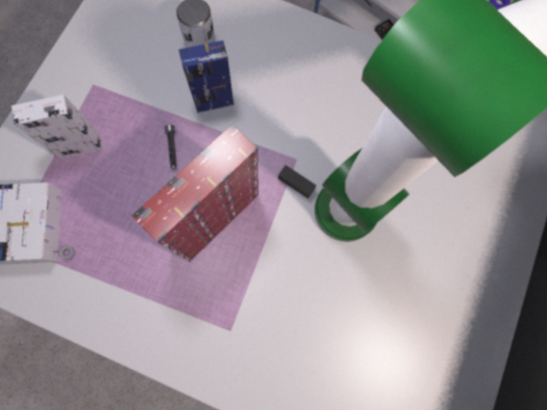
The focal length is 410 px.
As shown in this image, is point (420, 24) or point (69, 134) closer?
point (420, 24)

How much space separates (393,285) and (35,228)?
73.8cm

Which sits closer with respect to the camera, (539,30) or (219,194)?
(539,30)

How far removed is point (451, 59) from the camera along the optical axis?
0.288 meters

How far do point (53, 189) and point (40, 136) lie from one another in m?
0.115

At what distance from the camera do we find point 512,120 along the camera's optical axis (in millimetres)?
279

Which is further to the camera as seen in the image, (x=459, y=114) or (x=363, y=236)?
(x=363, y=236)

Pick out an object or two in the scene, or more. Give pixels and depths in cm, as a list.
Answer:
- box (208, 75): 81.7 cm
- can (195, 22): 88.5 cm
- bolt (171, 145): 91.6 cm

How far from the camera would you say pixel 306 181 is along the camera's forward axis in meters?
0.891

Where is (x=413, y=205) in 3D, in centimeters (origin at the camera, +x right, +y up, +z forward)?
(31.3, -0.2, 92.0)

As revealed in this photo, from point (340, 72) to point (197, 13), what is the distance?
352 mm

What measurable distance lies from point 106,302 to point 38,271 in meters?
0.156

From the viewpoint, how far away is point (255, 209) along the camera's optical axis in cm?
90.6

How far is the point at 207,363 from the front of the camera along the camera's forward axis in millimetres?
830

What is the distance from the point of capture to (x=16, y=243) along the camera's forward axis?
0.813 metres

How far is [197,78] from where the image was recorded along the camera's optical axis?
2.681ft

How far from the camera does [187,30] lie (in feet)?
2.952

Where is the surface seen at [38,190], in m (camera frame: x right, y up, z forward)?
(-0.472, 0.029, 0.839)
